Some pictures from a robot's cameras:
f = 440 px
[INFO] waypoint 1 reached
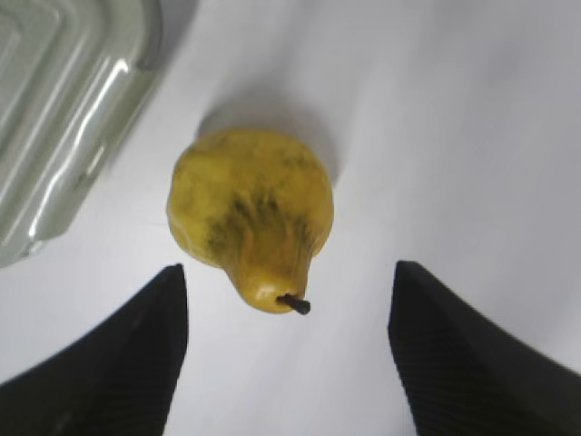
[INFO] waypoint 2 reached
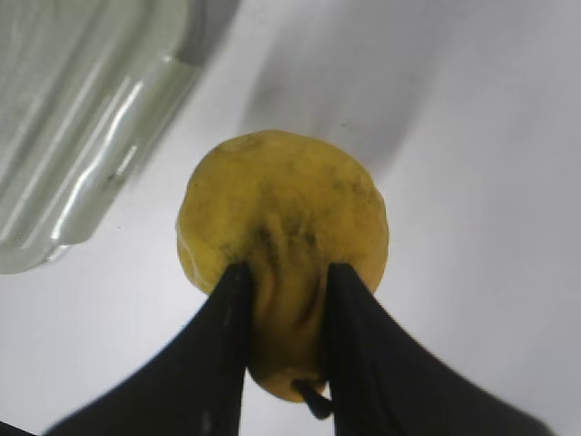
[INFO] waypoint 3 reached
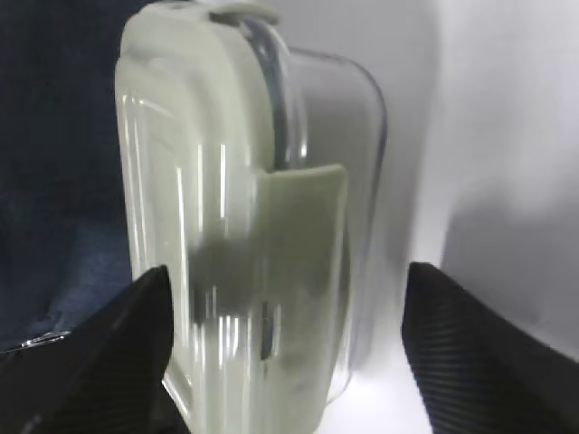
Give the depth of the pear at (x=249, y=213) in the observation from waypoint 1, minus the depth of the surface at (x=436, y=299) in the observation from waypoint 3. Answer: 0.076 m
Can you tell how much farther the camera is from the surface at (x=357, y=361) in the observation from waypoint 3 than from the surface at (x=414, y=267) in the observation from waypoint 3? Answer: about 0.069 m
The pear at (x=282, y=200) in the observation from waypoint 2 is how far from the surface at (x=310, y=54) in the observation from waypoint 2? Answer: about 0.094 m
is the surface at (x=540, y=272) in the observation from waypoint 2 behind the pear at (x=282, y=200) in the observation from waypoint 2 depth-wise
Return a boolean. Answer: true
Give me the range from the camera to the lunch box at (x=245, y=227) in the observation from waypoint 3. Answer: about 0.100 m
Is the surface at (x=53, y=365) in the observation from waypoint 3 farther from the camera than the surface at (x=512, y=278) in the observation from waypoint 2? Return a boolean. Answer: false
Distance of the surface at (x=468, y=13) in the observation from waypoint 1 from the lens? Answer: about 0.205 m
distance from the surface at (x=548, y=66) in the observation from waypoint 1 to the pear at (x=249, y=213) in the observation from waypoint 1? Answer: about 0.160 m
